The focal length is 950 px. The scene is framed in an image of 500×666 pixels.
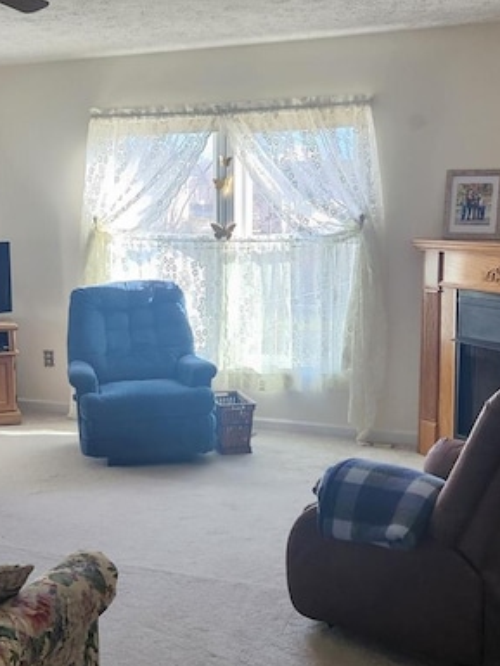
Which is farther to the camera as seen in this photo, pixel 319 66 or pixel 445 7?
pixel 319 66

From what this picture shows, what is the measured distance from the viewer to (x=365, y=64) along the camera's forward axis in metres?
5.83

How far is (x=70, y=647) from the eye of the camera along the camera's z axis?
2.32m

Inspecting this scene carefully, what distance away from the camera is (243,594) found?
3705 mm

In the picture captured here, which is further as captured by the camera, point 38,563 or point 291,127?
point 291,127

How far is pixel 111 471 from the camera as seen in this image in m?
5.36

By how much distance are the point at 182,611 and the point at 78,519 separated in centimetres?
115

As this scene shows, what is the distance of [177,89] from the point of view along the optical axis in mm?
6289

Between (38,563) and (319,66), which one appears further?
(319,66)

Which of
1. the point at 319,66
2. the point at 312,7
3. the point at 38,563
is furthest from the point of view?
the point at 319,66

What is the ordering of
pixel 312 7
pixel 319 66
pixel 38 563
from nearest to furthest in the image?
1. pixel 38 563
2. pixel 312 7
3. pixel 319 66

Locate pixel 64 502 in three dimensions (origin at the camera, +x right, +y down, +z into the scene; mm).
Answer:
(-946, 865, 4778)

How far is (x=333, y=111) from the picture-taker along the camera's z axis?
592 centimetres

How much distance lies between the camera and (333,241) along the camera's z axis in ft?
19.8

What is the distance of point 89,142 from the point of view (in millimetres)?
6523

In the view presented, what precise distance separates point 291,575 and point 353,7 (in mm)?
3023

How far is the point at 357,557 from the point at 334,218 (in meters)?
3.19

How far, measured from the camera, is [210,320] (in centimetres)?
641

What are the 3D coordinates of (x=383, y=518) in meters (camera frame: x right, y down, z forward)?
(0.42, 0.59, 3.08)

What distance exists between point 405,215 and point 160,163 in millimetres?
1670

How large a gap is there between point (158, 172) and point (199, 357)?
4.23ft

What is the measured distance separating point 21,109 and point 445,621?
4986 millimetres

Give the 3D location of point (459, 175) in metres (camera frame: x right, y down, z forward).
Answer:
(1.22, -0.92, 5.71)
